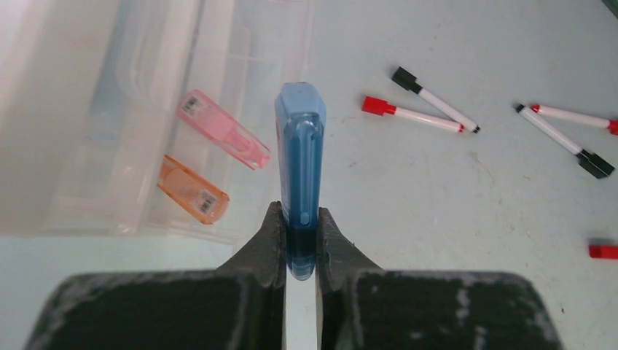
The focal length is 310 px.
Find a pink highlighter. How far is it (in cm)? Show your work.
Pixel: (200, 112)
Edge pixels: (215, 142), (234, 118)
Apparent size = √((234 − 215)² + (142 − 118)²) = 31 px
Physical size ≈ 2.4 cm
Depth = focal length × physical size ÷ apparent size = 310 × 2.4 ÷ 31 = 24.0 cm
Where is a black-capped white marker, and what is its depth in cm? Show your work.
Pixel: (402, 78)
Edge pixels: (395, 72), (479, 130)
Apparent size = √((479 − 395)² + (130 − 72)²) = 102 px
Physical size ≈ 10.4 cm
Depth = focal length × physical size ÷ apparent size = 310 × 10.4 ÷ 102 = 31.6 cm
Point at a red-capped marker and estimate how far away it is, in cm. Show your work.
Pixel: (376, 106)
Edge pixels: (363, 103), (463, 129)
Apparent size = √((463 − 363)² + (129 − 103)²) = 103 px
Physical size ≈ 10.5 cm
Depth = focal length × physical size ÷ apparent size = 310 × 10.5 ÷ 103 = 31.6 cm
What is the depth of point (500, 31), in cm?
34.4
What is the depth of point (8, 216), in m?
0.104
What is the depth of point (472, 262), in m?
0.298
